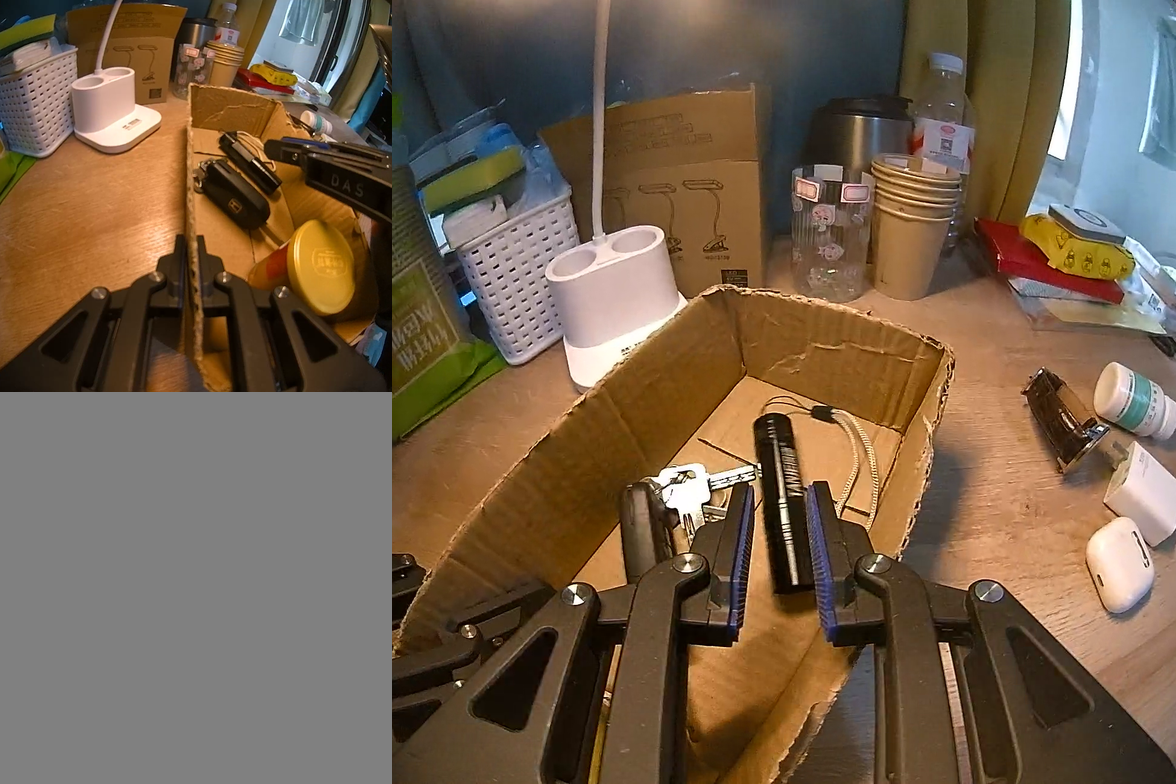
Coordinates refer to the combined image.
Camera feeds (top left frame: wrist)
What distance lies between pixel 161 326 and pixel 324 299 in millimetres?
103

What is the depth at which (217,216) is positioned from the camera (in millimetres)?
163

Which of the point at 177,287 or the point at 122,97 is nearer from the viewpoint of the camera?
the point at 177,287

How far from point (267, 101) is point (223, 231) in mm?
181

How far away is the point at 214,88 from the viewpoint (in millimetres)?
199

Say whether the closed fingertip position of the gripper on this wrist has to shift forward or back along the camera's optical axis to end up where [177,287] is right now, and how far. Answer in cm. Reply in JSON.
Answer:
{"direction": "back", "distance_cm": 5.6}

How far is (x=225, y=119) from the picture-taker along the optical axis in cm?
23.4

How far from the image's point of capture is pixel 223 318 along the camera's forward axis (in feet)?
0.37

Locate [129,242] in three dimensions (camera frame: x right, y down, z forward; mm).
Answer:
(-52, 37, 136)

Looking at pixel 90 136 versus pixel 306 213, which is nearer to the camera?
pixel 306 213

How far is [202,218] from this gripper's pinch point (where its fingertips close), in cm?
3.4

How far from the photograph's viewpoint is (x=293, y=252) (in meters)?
0.08

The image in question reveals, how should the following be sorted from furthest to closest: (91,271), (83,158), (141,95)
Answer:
(141,95) → (83,158) → (91,271)

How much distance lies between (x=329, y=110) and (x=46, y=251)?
2.832ft

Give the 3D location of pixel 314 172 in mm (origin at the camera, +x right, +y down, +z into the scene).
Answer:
(63, -12, 83)

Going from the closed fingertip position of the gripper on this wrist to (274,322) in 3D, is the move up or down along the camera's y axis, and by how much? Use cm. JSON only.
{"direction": "down", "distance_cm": 1.8}

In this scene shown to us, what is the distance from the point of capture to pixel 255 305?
0.06m

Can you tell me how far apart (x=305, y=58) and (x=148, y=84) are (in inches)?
93.05

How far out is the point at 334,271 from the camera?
0.07 meters

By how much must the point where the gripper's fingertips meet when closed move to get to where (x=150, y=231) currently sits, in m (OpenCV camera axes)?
(-0.031, -0.004, 0.015)

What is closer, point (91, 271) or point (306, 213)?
point (91, 271)

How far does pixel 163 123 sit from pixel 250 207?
0.17 metres

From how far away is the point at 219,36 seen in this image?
0.947 feet

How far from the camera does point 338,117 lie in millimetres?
507

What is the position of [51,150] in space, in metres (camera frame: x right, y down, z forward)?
(-0.173, -0.055, 0.168)

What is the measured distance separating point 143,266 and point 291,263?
10.1 centimetres

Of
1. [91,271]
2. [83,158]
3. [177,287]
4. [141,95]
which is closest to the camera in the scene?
[177,287]
